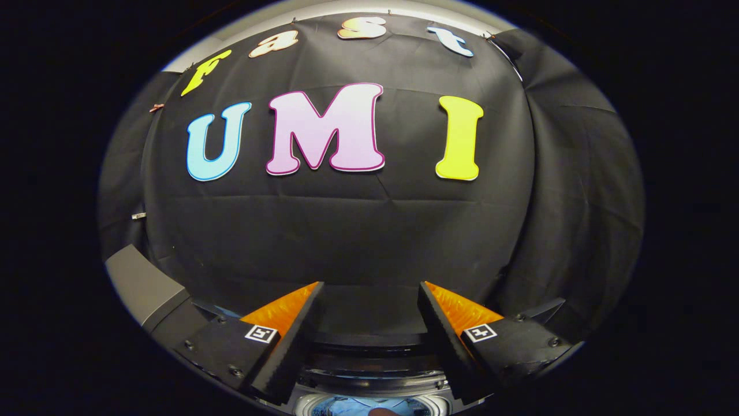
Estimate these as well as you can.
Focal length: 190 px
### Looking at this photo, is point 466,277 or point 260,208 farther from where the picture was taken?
Looks like point 466,277.

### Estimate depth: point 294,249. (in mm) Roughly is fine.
Around 533 millimetres.

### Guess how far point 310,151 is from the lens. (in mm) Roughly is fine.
Somewhere near 460 millimetres.

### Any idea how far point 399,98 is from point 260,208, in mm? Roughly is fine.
About 543 millimetres, straight-line.

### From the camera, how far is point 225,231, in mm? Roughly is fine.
Somewhere near 509 millimetres.

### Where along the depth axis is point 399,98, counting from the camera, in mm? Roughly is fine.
It's about 429 millimetres away.

